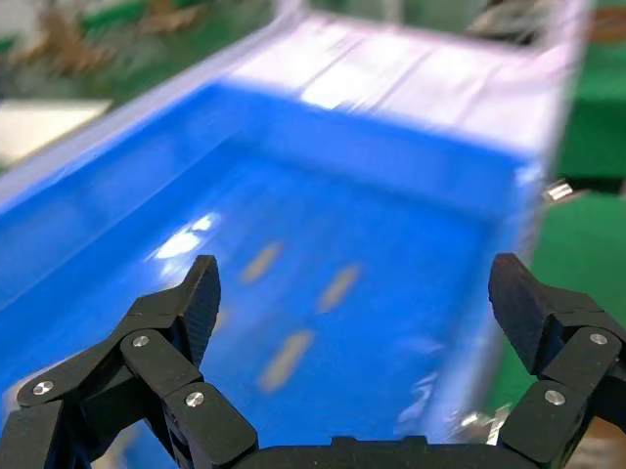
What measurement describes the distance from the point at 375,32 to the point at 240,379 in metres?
0.598

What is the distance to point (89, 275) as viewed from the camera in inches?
15.39

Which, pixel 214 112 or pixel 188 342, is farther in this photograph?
pixel 214 112

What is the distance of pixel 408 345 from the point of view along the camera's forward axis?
0.322m

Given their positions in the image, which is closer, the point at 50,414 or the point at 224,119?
the point at 50,414

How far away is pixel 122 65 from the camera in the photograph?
2475mm

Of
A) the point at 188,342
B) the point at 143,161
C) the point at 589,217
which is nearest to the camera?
the point at 188,342

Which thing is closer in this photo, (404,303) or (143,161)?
(404,303)

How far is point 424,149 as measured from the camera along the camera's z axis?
0.389m

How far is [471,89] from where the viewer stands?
1.878ft

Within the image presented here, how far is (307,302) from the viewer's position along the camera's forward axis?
1.176 feet

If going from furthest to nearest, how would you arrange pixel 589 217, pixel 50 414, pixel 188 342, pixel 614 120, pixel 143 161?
1. pixel 614 120
2. pixel 589 217
3. pixel 143 161
4. pixel 188 342
5. pixel 50 414

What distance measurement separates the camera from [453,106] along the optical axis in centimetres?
54.5

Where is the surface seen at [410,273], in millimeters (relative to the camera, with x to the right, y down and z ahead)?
(85, 34, 368)

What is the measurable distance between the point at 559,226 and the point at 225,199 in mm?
591

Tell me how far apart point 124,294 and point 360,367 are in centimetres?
21.4

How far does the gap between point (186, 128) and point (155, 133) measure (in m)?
0.040

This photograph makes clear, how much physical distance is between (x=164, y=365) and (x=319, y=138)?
365 millimetres

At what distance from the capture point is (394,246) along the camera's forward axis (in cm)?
39.1

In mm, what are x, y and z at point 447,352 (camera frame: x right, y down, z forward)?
(100, 88, 312)

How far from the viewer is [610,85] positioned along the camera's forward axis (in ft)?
3.488

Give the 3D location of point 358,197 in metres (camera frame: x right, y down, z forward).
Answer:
(0.047, -0.038, 0.440)

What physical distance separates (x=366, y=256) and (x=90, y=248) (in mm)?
261
